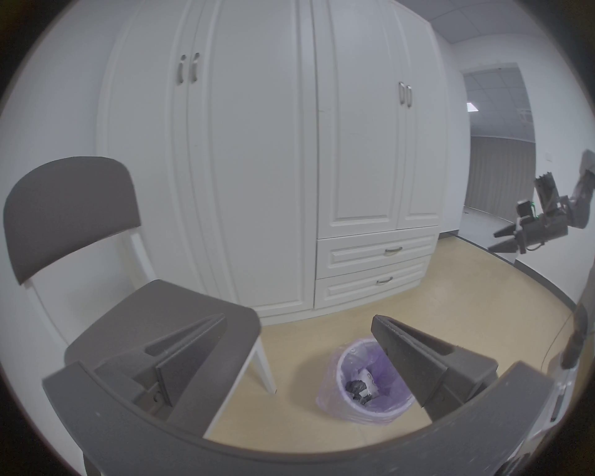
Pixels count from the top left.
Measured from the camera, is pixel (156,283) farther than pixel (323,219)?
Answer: no
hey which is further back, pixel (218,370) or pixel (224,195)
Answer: pixel (224,195)
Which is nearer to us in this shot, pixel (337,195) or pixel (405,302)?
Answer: pixel (337,195)
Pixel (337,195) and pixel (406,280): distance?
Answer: ~0.73 m
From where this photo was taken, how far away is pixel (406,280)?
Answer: ~0.85 m
